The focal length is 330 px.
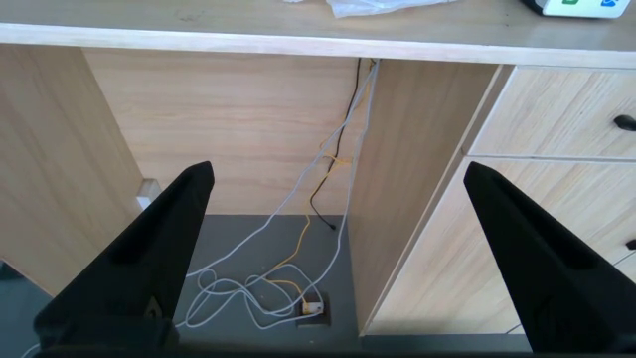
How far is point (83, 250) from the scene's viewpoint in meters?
0.83

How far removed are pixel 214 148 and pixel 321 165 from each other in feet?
1.14

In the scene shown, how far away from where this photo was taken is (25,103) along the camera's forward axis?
0.65 meters

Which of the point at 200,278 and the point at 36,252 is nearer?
the point at 36,252

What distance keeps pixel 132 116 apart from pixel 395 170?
75.4cm

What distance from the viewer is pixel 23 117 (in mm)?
649

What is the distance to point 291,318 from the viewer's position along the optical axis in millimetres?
1061

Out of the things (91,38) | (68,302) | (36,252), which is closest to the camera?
(68,302)

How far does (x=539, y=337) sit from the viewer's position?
0.292 feet

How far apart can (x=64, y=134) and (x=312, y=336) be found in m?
0.86

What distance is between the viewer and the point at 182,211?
0.10 meters

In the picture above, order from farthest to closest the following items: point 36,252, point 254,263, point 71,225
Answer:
point 254,263 > point 71,225 > point 36,252

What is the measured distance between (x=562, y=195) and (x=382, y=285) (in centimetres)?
43.5

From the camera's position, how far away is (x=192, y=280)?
1.13m

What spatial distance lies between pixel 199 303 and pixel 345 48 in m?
1.02

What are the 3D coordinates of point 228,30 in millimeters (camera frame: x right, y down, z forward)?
(-80, -137, 294)

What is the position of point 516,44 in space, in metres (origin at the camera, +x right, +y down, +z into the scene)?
(0.188, -0.133, 0.314)

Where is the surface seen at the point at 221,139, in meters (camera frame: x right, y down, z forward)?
(-0.298, -0.139, 1.022)

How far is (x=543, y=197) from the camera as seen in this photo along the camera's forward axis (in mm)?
482

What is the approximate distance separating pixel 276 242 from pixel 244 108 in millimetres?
508

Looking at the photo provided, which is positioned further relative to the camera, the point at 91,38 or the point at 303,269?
the point at 303,269

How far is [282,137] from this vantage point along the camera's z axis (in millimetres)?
1019

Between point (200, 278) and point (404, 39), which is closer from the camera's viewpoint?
point (404, 39)
